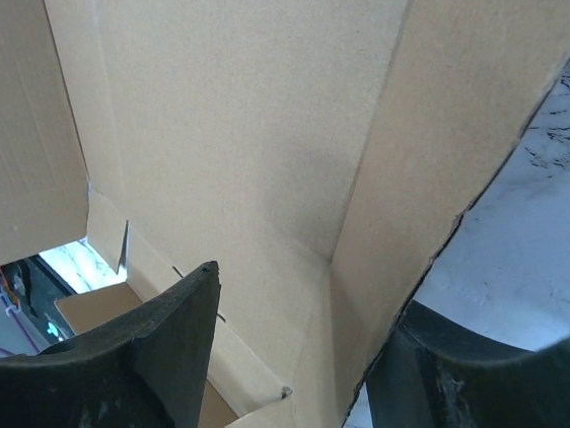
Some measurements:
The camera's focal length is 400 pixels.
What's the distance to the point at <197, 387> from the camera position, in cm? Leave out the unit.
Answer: 11.5
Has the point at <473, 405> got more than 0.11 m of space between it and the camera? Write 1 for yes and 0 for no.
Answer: 0
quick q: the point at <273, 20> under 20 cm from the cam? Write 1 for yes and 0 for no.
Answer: 1
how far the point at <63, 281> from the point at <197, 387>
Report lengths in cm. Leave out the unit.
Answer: 42.2
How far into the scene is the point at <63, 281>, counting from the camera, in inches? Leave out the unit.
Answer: 18.4
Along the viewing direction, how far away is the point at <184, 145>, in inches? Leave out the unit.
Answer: 8.6
